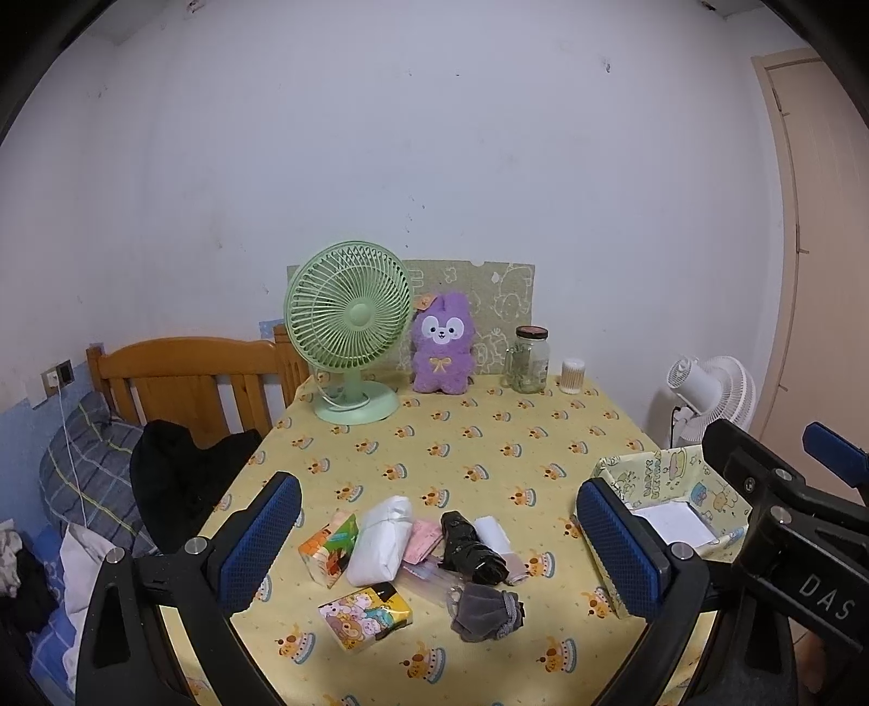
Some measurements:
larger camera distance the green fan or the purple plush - the purple plush
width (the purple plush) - 124 millimeters
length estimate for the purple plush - 220 millimeters
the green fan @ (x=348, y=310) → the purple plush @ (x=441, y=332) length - 269 millimeters
